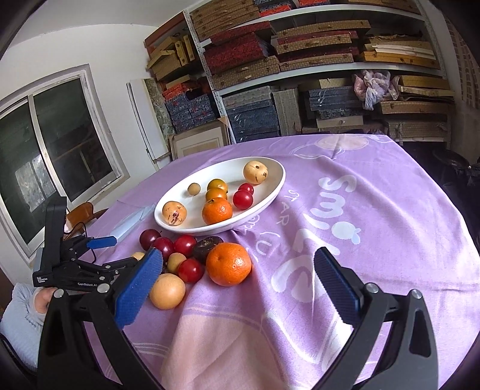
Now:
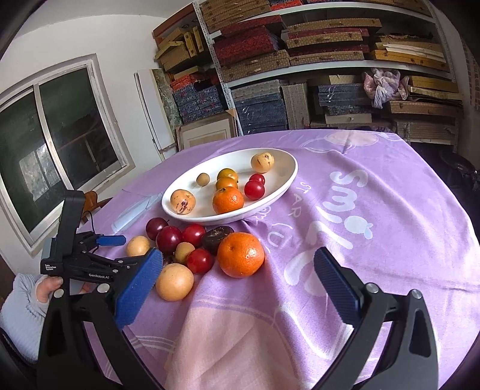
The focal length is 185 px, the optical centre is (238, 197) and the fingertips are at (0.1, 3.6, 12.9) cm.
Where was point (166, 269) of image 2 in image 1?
[159, 279]
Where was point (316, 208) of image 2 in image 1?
[303, 215]
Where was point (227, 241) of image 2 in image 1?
[215, 251]
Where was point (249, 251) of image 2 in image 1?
[235, 261]
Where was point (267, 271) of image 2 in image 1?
[254, 279]
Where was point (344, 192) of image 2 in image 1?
[332, 198]
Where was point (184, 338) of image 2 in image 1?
[176, 344]
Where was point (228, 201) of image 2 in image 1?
[217, 212]
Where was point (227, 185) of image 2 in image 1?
[216, 196]
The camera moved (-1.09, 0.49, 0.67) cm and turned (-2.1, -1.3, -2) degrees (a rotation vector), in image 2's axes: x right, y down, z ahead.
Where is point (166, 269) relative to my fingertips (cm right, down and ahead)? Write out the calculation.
Same point in image 1: (159, 279)
Lens distortion: too large to triangulate
Depth ≈ 17.9 cm
Right of the camera ≈ -7.8 cm
Down from the camera ≈ 7.9 cm
Offset = (right, down, depth) − fingertips = (-7.8, 7.9, 17.9) − (0.1, 3.6, 12.9) = (-7.9, 4.3, 5.0) cm
Between the fingers? no
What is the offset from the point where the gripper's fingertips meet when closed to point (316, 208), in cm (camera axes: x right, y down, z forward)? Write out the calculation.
Same point in image 1: (303, 215)
Lens distortion: small
With the camera's turn undone = (303, 215) rotated by (2.1, 1.3, 2) degrees = (307, 211)
Disparity in x = 307 − 316 = -9 px, too small to triangulate
Depth ≈ 22.7 cm
Right of the camera ≈ 10.3 cm
Down from the camera ≈ 1.4 cm
Offset = (right, down, depth) − fingertips = (10.3, 1.4, 22.7) − (0.1, 3.6, 12.9) = (10.2, -2.2, 9.8) cm
Between the fingers? no
